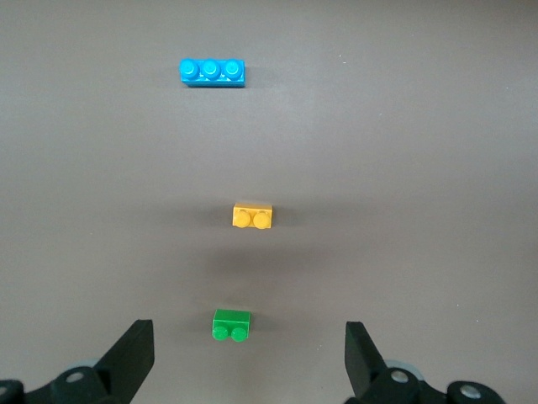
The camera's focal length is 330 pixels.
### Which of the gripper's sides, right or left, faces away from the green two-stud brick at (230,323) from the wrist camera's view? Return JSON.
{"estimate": "right"}

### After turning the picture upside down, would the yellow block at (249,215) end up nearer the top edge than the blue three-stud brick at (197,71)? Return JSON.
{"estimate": "yes"}

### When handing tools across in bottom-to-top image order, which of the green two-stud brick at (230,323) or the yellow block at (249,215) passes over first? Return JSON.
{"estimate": "the green two-stud brick"}

